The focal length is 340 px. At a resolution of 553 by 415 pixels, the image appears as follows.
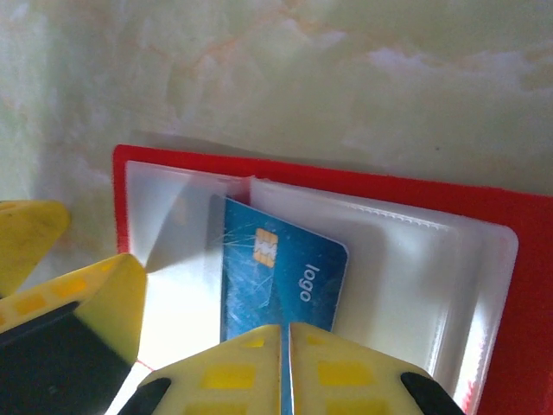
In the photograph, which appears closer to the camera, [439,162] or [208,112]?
[439,162]

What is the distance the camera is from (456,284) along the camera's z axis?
8.0 cm

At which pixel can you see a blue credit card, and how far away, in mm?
[281,269], 108 mm

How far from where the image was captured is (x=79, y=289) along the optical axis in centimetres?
11.4

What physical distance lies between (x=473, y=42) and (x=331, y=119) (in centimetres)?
3.8

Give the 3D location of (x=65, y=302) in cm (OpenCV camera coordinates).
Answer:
(-6.9, 3.0, 10.7)

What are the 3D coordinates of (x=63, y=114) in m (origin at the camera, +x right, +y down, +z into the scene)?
(-0.122, -0.053, 0.189)

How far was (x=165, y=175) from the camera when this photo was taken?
0.138 meters

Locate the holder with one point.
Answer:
(415,194)

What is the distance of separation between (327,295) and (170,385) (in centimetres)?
5.2

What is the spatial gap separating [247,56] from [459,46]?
0.063 metres

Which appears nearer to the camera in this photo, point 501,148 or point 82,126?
point 501,148

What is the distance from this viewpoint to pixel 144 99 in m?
0.145

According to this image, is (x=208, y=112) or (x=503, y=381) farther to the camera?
(x=208, y=112)

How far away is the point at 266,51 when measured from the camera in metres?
0.106

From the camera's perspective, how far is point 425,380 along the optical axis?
61 mm

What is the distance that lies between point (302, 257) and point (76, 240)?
0.542 feet

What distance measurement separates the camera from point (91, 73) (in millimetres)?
166

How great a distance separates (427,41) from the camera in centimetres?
8.0
